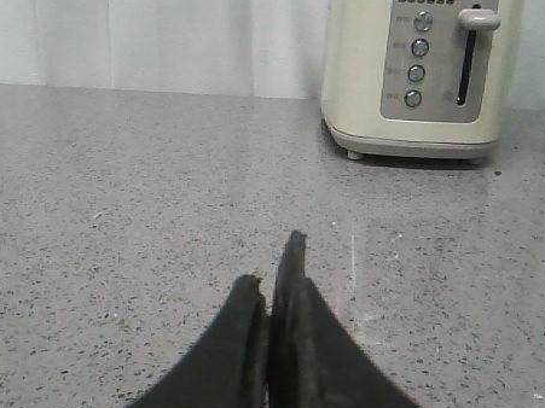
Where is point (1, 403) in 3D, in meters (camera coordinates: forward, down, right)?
(0.235, 0.077, -0.104)

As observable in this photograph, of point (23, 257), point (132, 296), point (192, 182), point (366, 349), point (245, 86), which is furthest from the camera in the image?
point (245, 86)

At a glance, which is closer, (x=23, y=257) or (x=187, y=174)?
(x=23, y=257)

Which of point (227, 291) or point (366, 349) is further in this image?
point (227, 291)

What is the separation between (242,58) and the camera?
2.437 feet

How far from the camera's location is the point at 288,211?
417 millimetres

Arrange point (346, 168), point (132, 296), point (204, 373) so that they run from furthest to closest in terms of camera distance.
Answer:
point (346, 168) > point (132, 296) > point (204, 373)

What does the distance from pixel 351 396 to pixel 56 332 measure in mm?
235

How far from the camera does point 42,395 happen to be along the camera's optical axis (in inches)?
9.45

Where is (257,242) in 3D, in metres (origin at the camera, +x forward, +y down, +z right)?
(0.371, 0.024, -0.009)

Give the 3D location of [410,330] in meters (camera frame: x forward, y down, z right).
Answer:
(0.290, 0.061, 0.067)

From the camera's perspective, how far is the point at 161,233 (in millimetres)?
378

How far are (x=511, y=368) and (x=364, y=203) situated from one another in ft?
0.620

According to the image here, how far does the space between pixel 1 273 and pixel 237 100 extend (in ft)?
1.494

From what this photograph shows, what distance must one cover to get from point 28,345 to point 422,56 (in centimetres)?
35.5

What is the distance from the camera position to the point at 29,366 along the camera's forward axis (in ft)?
0.840

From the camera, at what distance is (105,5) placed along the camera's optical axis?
2.352 ft

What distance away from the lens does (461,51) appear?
18.52 inches

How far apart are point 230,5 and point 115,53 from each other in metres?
0.155

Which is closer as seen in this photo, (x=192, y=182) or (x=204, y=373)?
(x=204, y=373)

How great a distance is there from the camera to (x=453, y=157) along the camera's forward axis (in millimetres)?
507

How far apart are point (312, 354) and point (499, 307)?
25.7cm

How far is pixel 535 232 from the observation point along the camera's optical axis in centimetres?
40.0
